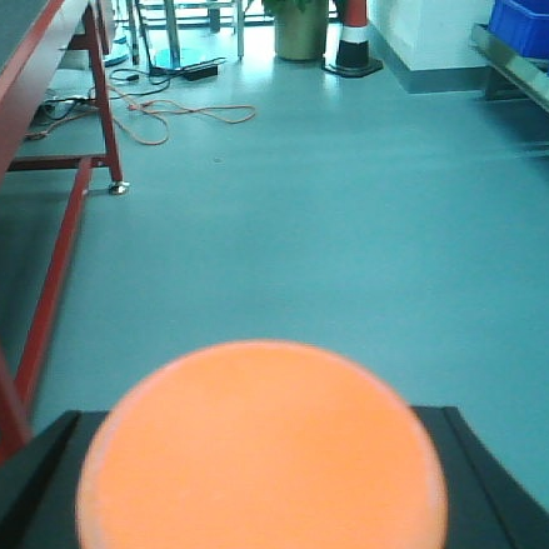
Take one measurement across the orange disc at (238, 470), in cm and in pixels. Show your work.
True size ≈ 4.8 cm
Edge pixels: (83, 470), (440, 470)
Size in pixels = 440 - 83 = 357 px
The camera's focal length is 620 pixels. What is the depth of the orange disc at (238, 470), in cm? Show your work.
Depth = focal length · true size / size in pixels = 620 · 4.8 / 357 = 8.3 cm
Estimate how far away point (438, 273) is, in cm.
188.2
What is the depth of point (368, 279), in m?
1.865
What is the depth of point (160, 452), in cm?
8.6
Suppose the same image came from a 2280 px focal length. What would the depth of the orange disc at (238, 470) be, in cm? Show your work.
Depth = focal length · true size / size in pixels = 2280 · 4.8 / 357 = 30.7 cm
